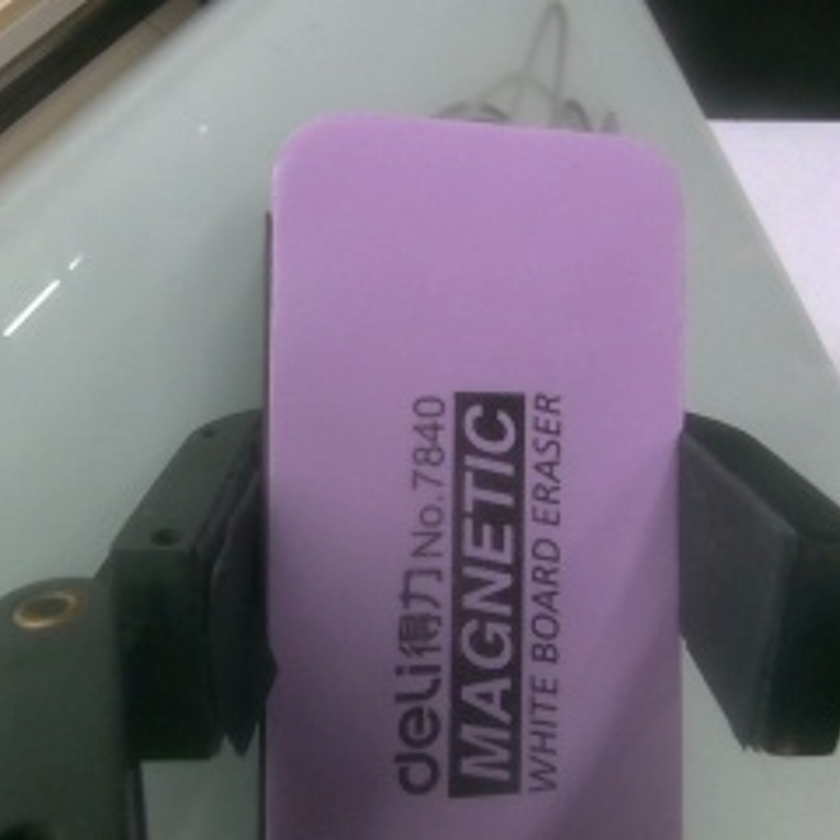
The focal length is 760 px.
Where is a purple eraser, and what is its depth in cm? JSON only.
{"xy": [474, 418], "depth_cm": 7.9}
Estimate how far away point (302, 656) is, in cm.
7.7
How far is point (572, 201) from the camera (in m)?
0.083
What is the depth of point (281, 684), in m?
0.077
